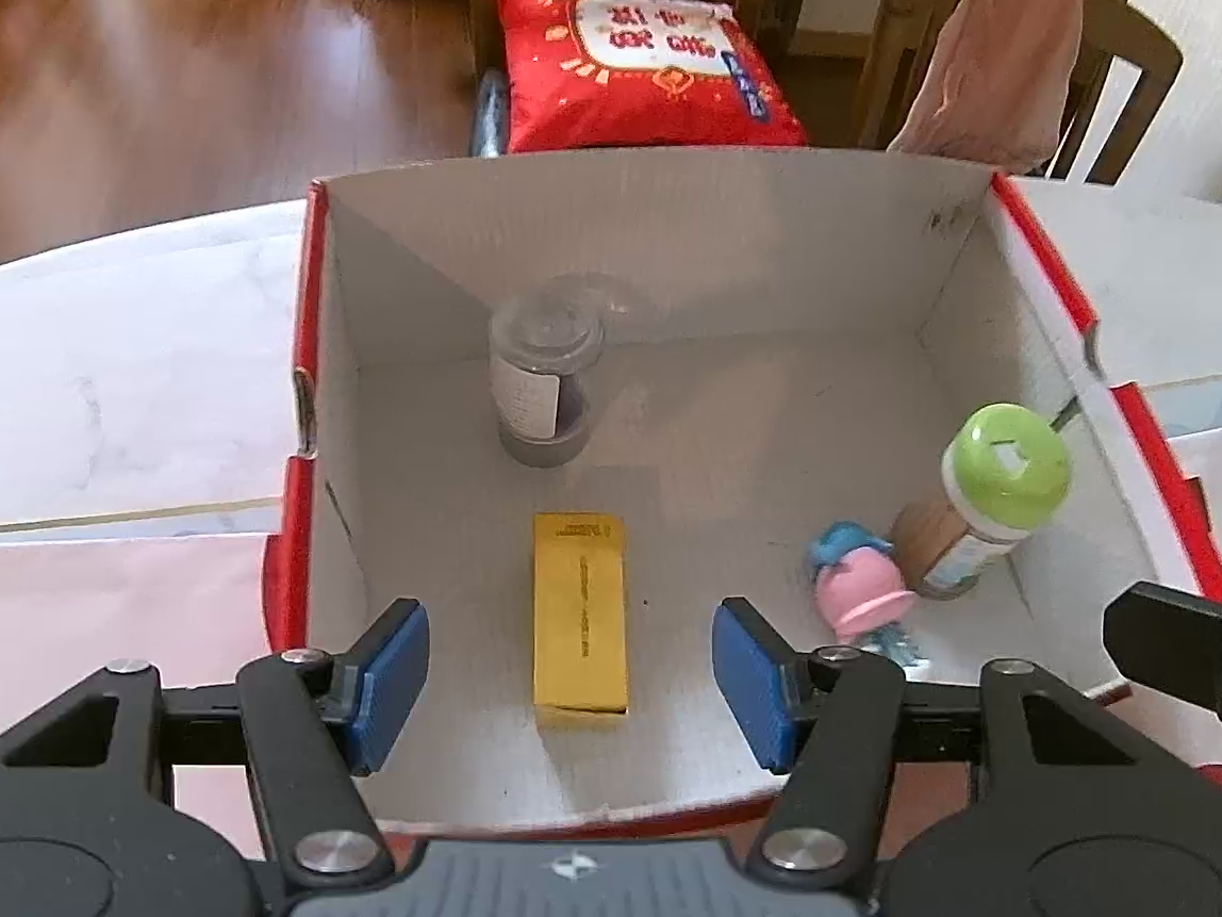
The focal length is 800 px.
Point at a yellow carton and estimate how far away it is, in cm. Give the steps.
Position in the image: (577, 625)
Edges: (532, 614), (625, 614)
Size in the image = 625 - 532 = 93 px
Actual size ≈ 3.0 cm
Distance from the camera = focal length * actual size / size in the image = 800 * 3.0 / 93 = 25.8 cm
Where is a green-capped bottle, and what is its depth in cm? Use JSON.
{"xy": [989, 498], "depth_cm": 24.3}
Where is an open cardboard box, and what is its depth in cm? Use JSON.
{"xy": [931, 247], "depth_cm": 32.5}
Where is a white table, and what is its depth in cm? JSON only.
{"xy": [81, 377], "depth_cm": 34.0}
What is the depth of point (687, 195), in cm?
29.1
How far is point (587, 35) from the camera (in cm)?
88.7
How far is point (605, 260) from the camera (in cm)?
31.1
